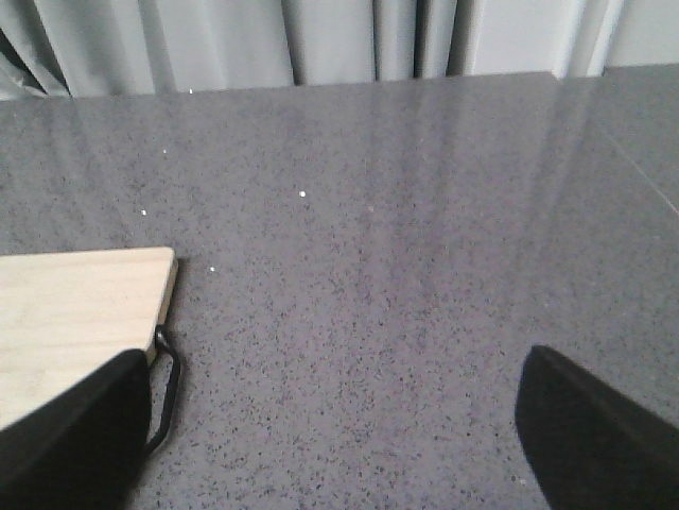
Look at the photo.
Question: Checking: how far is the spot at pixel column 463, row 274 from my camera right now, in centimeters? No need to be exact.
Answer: 43 centimeters.

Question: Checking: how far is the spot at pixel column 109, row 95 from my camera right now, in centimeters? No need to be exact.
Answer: 69 centimeters.

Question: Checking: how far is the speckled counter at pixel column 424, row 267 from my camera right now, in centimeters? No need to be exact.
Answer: 44 centimeters.

